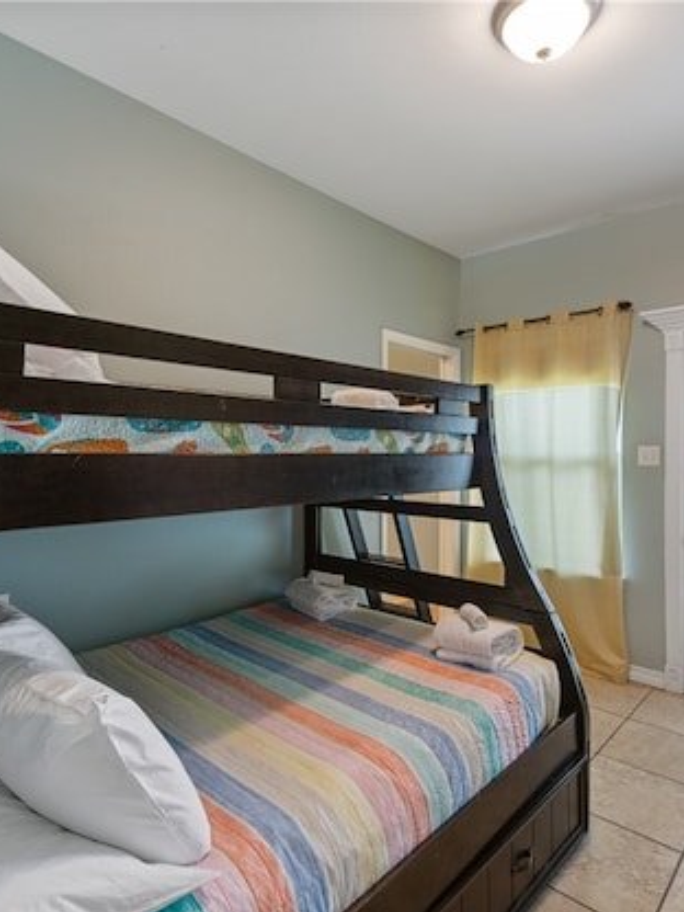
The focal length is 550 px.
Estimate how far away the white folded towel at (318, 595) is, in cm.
231.1
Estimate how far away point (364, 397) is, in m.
1.676
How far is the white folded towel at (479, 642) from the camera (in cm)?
178.6
